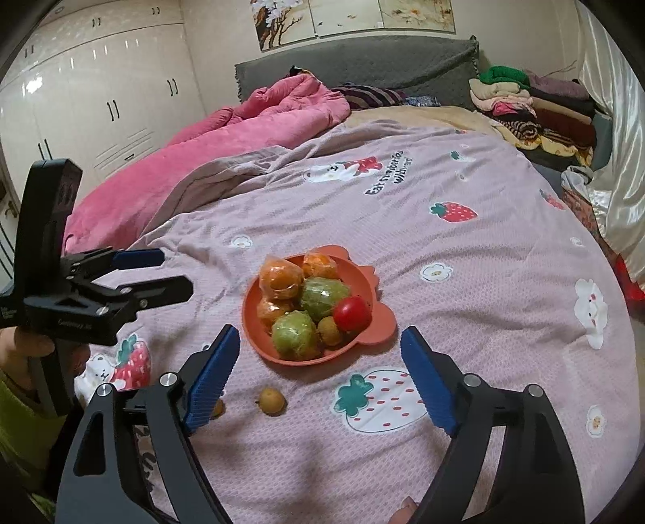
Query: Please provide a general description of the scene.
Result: The photograph shows a bedroom in which a bed is covered with a pale, strawberry-patterned cloth, with a pink blanket and a pile of textiles towards the back. An orange-red dish of assorted produce rests on the bed, with a few small brown round items lying outside it. Black gripper jaws with blue pads extend into the foreground, and white cupboards stand at the left.
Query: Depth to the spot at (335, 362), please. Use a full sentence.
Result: The spot at (335, 362) has a depth from the camera of 0.200 m.
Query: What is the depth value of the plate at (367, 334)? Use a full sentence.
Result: The distance from the camera to the plate at (367, 334) is 0.197 m.
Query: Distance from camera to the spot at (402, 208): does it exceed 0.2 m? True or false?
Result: True
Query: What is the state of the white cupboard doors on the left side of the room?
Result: They are shut.
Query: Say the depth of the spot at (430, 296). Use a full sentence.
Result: The distance between the lens and the spot at (430, 296) is 0.226 m.
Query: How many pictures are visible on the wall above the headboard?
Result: There are three pictures visible on the wall.
